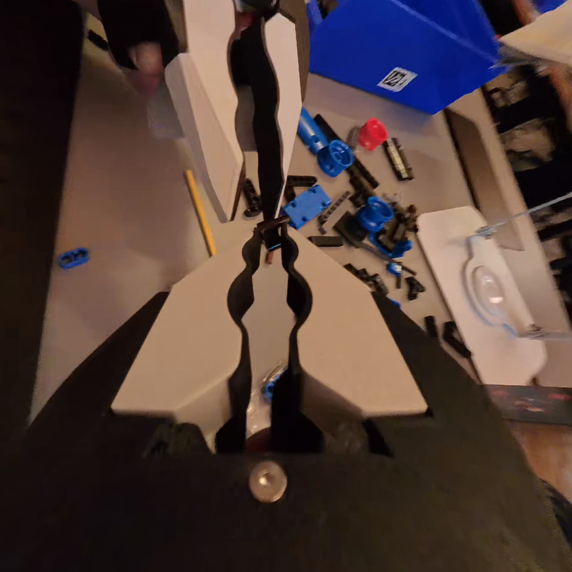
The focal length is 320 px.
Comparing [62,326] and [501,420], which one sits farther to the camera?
[62,326]

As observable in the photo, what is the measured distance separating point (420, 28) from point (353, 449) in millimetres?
413

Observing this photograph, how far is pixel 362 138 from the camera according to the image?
0.360m

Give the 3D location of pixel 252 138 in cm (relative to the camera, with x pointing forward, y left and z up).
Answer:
(16.5, 1.9, 8.2)

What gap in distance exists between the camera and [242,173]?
0.131 metres

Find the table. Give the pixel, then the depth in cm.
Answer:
(122,194), 20.5 cm

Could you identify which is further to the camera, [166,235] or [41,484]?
[166,235]

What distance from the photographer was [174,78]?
0.113m

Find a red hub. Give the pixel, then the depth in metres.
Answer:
[372,133], 0.349 metres

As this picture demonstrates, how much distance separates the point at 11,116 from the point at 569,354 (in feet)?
2.231

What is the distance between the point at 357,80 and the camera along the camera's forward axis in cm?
38.0

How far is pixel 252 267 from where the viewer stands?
4.58 inches

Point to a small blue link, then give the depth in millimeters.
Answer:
(73, 258), 176 millimeters

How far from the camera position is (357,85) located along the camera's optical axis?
39.1 centimetres

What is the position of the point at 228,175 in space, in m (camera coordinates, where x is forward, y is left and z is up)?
(0.128, 0.025, 0.048)

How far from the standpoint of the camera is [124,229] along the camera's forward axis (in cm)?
20.1

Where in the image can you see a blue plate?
(306, 206)

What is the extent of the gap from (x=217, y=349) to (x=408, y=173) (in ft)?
1.249

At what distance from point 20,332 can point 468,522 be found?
0.602 ft

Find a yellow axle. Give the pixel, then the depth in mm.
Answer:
(200,212), 229 mm

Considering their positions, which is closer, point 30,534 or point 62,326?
point 30,534

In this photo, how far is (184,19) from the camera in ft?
0.345
